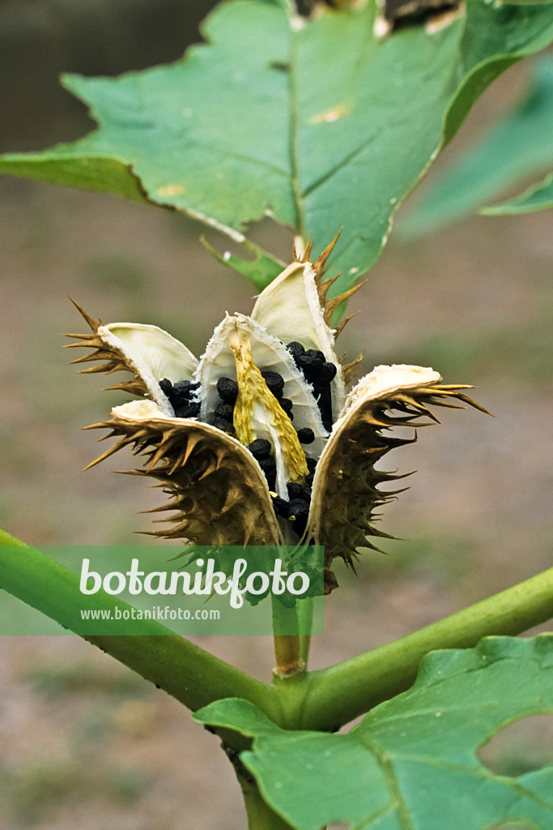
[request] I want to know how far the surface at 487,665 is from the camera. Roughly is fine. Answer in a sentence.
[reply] The estimated depth of the surface at 487,665 from the camera is 20 cm.
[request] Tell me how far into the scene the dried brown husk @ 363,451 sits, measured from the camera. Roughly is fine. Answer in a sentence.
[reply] The estimated depth of the dried brown husk @ 363,451 from the camera is 20 cm.
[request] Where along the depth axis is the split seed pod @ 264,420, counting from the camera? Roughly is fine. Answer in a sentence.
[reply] The camera sees the split seed pod @ 264,420 at a depth of 21 cm.
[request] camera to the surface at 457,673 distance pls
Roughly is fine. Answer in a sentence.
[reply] The camera sees the surface at 457,673 at a depth of 20 cm.
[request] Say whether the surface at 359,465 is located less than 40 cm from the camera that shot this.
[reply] yes
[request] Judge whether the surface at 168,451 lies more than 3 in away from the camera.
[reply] yes
